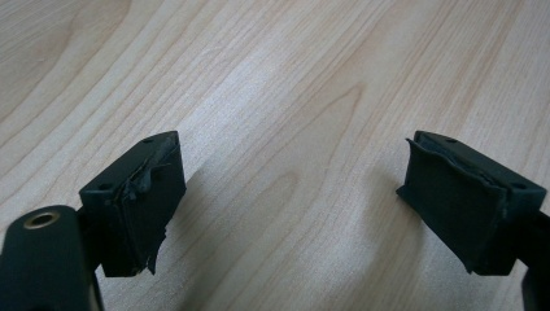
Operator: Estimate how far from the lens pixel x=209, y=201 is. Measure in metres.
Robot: Roughly 0.098 metres.
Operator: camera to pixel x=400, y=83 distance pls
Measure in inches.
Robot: The camera is 4.7 inches from pixel x=400, y=83.
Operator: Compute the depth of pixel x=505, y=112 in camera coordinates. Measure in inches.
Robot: 4.5 inches from the camera.
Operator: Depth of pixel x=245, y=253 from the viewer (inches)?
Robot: The camera is 3.6 inches from pixel x=245, y=253.
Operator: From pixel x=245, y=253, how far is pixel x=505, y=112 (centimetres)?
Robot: Roughly 11.7 centimetres in a straight line.
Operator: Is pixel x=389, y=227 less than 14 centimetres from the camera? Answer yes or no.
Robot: Yes.
